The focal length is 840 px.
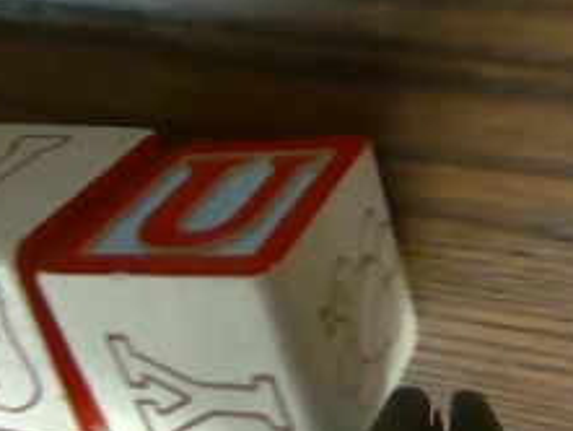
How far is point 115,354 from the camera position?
0.100 meters

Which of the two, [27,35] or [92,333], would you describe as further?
[27,35]

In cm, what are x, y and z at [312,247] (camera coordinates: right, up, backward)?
(0.3, -0.3, -9.2)

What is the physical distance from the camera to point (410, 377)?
0.126 metres

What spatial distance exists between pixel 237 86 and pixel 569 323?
0.175 ft

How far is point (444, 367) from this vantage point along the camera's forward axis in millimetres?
122

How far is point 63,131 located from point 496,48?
0.063 m

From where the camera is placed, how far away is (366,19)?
0.098m

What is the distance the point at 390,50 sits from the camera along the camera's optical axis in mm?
99

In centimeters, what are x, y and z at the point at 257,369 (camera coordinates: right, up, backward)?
(-0.2, -1.6, -9.2)

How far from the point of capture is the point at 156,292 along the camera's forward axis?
0.301 ft

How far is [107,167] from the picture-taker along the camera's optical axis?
111 millimetres

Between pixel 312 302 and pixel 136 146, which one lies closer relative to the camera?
pixel 312 302

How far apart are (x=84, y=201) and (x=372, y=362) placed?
0.040m

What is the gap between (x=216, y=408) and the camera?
9.8 cm

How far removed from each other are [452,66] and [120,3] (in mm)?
45

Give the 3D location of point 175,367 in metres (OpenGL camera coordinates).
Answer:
(-0.011, -0.016, -0.097)

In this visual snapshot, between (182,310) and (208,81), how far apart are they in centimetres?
3.4

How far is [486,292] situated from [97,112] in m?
0.060

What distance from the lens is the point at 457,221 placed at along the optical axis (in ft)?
0.353
